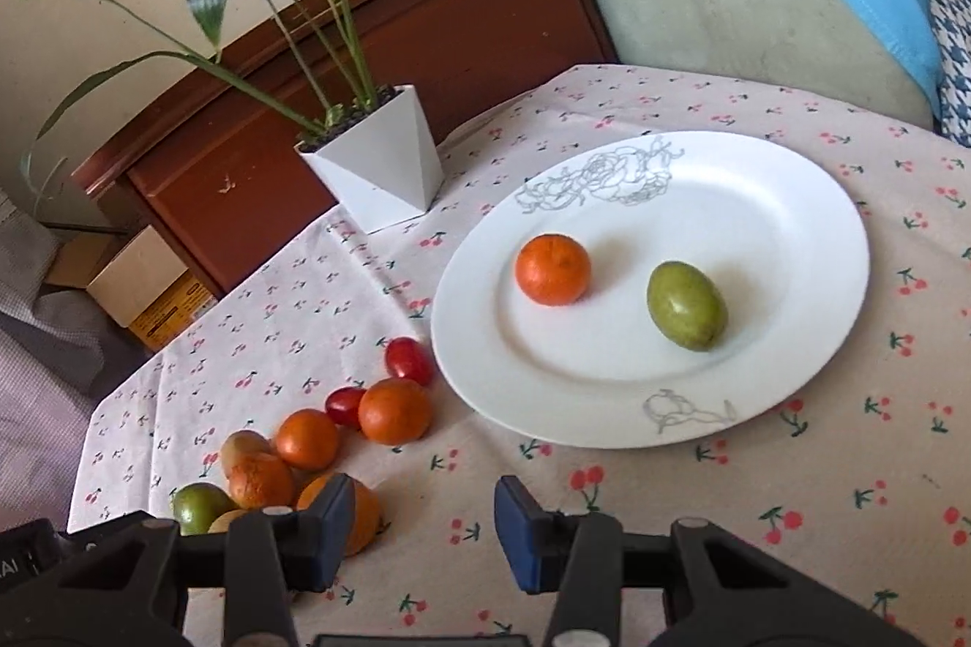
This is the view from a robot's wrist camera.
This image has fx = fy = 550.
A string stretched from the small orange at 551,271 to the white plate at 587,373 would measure 5.1 cm.
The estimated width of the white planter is 8.1 cm.
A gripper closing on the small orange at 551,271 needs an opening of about 3.4 cm.
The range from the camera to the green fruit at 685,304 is 17.6 cm.
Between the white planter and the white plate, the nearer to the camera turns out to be the white plate.
